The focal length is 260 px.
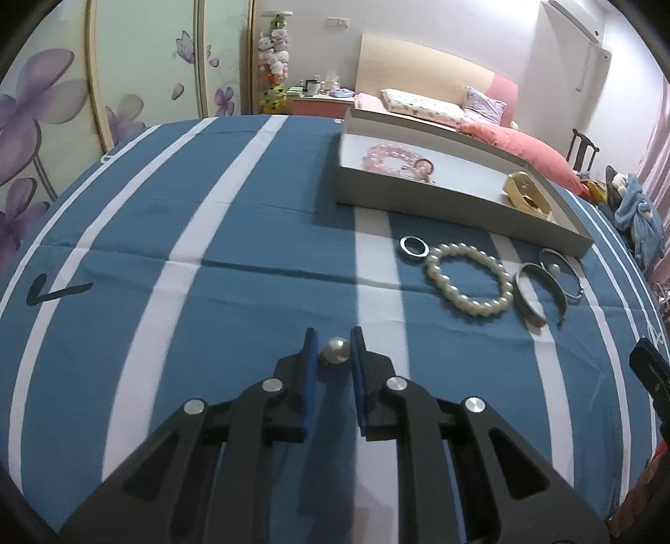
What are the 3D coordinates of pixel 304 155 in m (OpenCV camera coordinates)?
(-0.033, -0.131, 0.265)

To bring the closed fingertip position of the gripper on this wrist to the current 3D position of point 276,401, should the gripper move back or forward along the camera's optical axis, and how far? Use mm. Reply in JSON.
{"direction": "back", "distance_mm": 59}

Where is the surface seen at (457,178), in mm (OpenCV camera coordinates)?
(152, -117, 276)

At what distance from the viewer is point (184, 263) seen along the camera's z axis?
0.503ft

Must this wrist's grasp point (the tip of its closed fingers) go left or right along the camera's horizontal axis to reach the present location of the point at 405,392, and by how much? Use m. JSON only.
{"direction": "right", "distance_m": 0.022}

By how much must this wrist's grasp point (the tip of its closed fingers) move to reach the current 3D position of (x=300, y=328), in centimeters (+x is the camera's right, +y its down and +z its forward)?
(-1.8, -0.5, 0.4)

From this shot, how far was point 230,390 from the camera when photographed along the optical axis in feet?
0.355

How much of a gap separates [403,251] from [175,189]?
0.217 meters

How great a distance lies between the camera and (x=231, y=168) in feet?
0.776

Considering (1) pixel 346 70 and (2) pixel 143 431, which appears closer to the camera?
(2) pixel 143 431

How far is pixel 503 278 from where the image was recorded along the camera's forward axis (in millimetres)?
167

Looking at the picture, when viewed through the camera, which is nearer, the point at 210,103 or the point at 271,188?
the point at 271,188

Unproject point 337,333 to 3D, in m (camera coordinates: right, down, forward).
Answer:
(0.002, 0.032, 0.135)

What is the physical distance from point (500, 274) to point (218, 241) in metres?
0.213

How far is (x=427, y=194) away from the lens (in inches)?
7.46

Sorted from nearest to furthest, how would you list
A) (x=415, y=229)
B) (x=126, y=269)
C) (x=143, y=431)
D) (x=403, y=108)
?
(x=143, y=431)
(x=126, y=269)
(x=415, y=229)
(x=403, y=108)

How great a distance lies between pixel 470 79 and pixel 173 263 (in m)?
2.426

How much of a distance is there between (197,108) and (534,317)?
160.9 centimetres

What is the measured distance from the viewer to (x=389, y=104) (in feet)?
4.808

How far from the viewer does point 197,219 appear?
182mm

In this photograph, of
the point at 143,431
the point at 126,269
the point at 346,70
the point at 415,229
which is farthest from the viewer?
the point at 346,70

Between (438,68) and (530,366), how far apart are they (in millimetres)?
2277

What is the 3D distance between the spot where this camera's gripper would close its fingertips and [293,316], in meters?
0.026

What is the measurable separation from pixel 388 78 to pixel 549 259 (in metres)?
2.063

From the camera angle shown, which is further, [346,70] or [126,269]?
[346,70]

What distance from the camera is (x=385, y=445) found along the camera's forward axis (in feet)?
0.323

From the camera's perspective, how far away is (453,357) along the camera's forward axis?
0.130 meters
